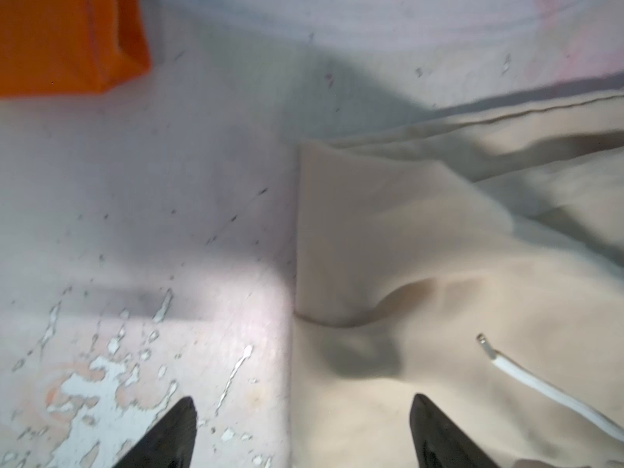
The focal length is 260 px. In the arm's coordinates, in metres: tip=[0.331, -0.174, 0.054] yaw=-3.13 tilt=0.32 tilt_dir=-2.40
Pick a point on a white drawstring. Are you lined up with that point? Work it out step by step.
White drawstring: pixel (517, 373)
Where the gripper would land: (279, 335)
Offset right in the picture ≈ 0.118 m
Offset up in the picture ≈ -0.017 m
Picture right, in the arm's axes = (cos(yaw), sin(yaw)) = (cos(-3.13), sin(-3.13)) = (-1.000, -0.012)
Picture up, in the arm's axes = (-sin(yaw), cos(yaw)) = (0.012, -1.000)
Move = offset right * picture right + offset up * picture up = 0.118 * (-1.000, -0.012) + (-0.017) * (0.012, -1.000) = (-0.118, 0.016) m
Goal = tip + move = (0.331, -0.174) + (-0.118, 0.016) = (0.213, -0.158) m
Length of the move = sqrt((-0.118)^2 + 0.016^2) = 0.119 m
Lined up (within 0.02 m)? 0.119 >= 0.02, so no
